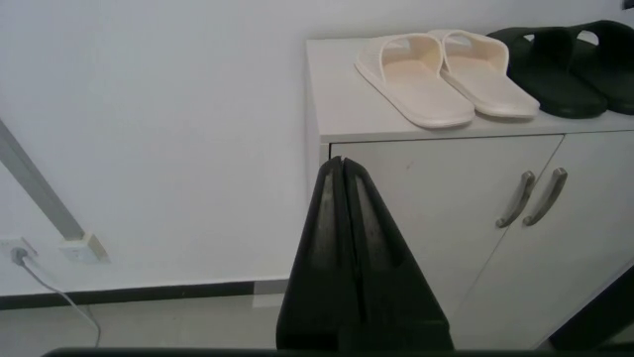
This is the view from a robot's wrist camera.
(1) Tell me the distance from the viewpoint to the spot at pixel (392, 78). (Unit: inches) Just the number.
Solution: 13.0
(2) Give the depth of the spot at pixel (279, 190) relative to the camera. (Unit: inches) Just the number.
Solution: 25.8
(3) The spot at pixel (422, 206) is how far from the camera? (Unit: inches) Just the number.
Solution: 13.7
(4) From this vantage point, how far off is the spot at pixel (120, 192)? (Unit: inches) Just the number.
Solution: 24.9
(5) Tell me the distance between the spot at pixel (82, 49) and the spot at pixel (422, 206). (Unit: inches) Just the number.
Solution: 20.0
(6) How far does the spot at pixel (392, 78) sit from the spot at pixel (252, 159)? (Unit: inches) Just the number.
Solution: 13.4
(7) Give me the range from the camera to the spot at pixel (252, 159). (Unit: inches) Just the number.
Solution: 23.7
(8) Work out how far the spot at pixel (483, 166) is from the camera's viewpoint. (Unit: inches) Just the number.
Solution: 12.5
